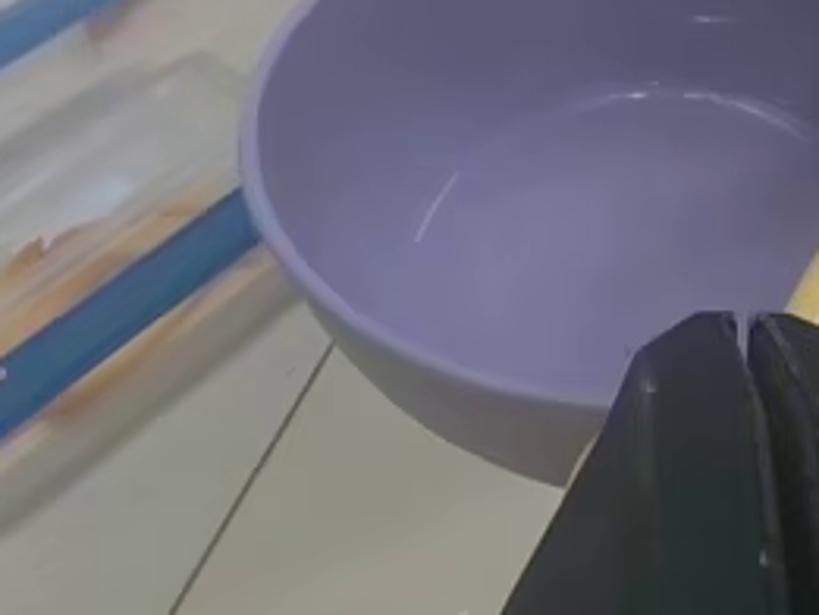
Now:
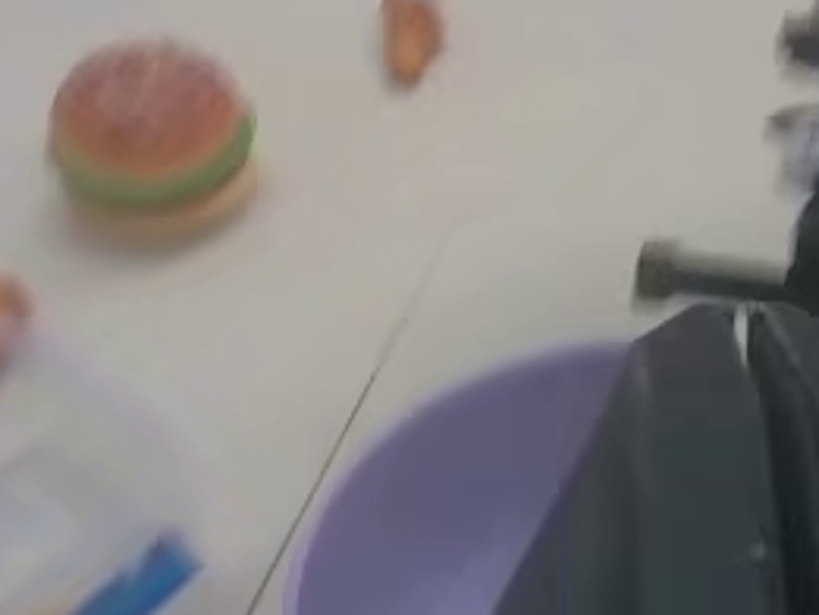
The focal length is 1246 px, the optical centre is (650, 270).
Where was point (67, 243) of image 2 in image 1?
out of view
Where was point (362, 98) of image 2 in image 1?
out of view
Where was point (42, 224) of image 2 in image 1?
out of view
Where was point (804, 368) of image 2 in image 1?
on the gripper
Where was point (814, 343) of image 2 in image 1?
on the gripper
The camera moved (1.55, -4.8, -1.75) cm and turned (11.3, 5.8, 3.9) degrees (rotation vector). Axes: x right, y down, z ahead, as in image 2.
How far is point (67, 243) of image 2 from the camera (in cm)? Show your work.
In image 1: out of view, so can't triangulate
Depth ≈ 58.7 cm
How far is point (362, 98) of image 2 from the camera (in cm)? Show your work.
In image 1: out of view, so can't triangulate
Depth ≈ 68.0 cm
